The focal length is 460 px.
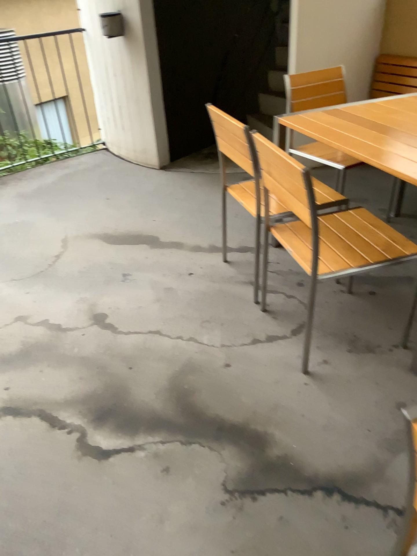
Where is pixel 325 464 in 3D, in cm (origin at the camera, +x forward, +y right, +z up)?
(148, 38, -62)

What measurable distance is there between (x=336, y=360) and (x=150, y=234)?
1.50 meters

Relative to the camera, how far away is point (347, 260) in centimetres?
168

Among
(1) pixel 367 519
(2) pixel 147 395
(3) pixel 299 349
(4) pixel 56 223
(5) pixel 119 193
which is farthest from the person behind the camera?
(5) pixel 119 193

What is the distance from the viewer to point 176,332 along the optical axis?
2.09m

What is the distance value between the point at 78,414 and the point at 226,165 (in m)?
1.46

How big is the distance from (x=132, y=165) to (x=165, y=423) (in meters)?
2.87

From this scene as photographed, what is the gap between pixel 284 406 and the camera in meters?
1.70

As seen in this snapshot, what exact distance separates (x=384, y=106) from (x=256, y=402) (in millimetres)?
1644

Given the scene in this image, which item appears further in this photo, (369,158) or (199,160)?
(199,160)

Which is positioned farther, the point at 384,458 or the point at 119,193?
the point at 119,193

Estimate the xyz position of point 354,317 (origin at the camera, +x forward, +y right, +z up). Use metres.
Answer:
(2.10, 0.67, -0.21)

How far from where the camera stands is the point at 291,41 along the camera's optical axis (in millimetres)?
3176

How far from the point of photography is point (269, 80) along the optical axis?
176 inches

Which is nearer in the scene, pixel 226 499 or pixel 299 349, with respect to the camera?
pixel 226 499

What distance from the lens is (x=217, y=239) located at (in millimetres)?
2820

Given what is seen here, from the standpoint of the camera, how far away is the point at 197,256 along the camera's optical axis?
2.66 m

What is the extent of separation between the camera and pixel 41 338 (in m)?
2.10

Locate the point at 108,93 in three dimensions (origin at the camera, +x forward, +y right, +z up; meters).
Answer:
(4.13, -0.89, 1.60)

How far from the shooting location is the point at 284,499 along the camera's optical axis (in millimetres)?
1397

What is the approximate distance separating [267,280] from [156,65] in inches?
85.2

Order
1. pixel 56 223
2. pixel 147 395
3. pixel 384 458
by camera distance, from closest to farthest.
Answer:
pixel 384 458 < pixel 147 395 < pixel 56 223

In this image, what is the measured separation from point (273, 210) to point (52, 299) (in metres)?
1.22
